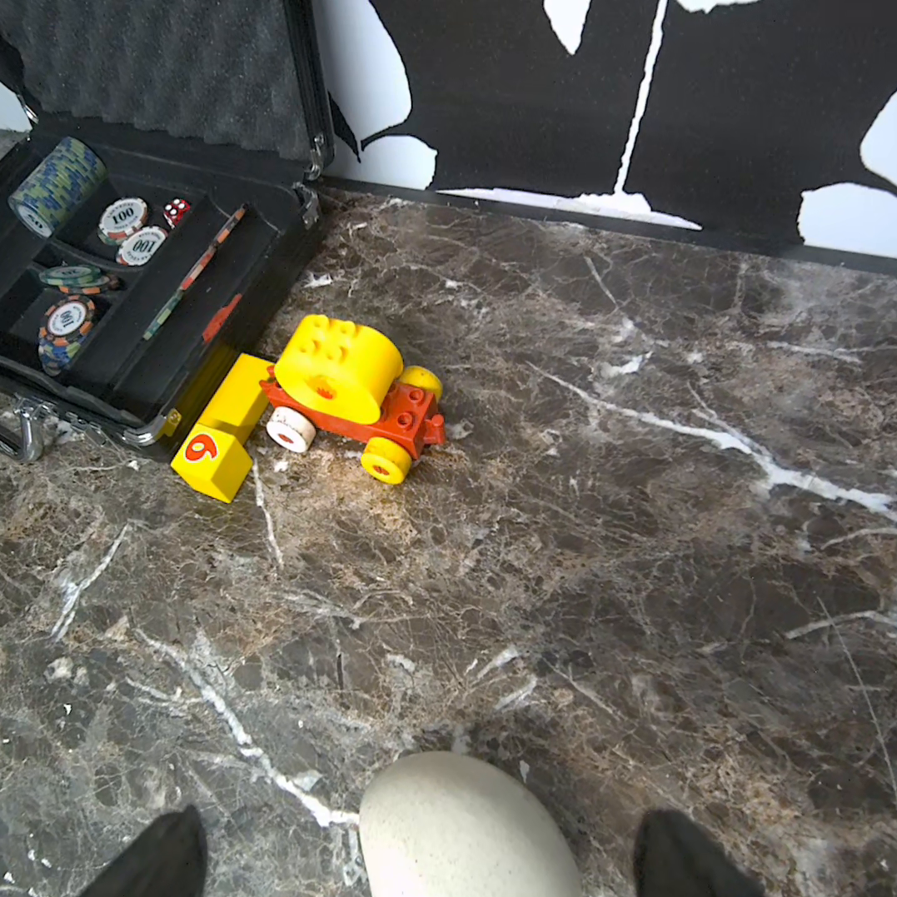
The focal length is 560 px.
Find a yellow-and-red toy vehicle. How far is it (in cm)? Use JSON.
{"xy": [339, 386], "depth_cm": 28.9}
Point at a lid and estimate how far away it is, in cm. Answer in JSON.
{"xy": [206, 71], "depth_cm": 37.6}
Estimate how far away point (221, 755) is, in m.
0.279
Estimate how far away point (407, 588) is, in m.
0.299
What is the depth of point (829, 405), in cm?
30.4
